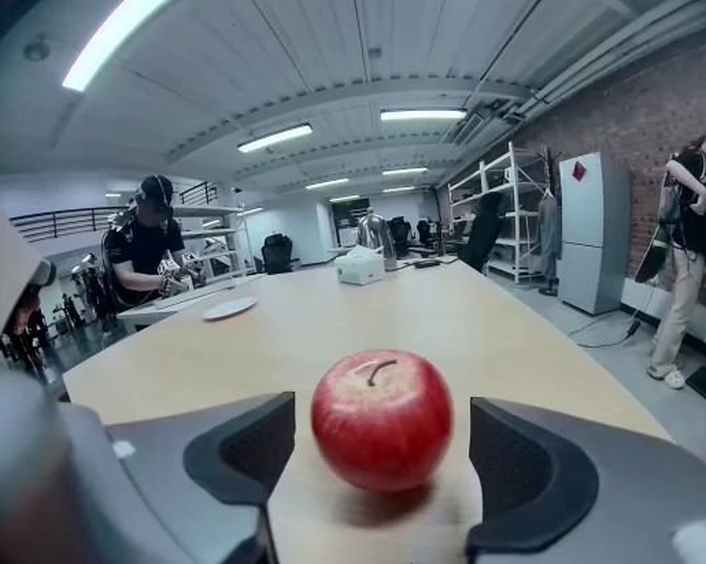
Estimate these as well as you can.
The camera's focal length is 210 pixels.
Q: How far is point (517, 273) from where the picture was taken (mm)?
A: 2379 mm or so.
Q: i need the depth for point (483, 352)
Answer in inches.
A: 7.6 in, roughly.
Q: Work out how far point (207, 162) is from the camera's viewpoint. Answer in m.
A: Estimated at 3.471 m.
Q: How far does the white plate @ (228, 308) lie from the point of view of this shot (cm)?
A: Somewhere near 54.8 cm.
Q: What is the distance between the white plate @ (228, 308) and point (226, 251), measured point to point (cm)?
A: ~398.0 cm
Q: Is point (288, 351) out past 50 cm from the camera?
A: no
